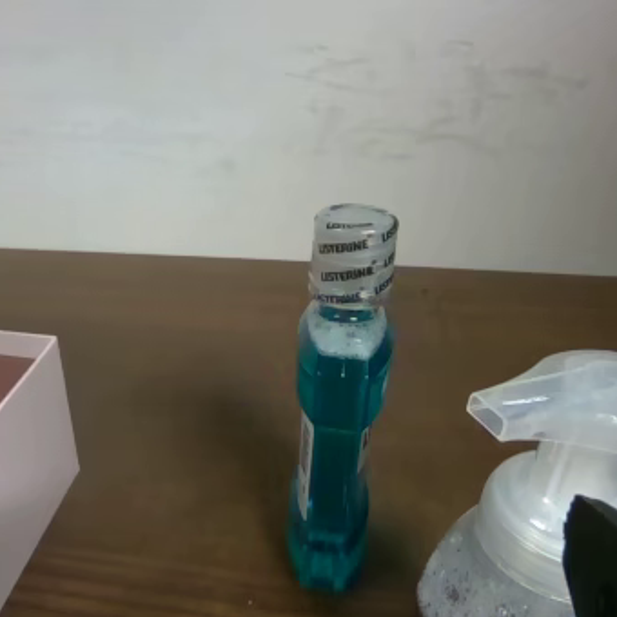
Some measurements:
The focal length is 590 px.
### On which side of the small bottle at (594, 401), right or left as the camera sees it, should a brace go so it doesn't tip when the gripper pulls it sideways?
left

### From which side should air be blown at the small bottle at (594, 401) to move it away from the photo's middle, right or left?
left

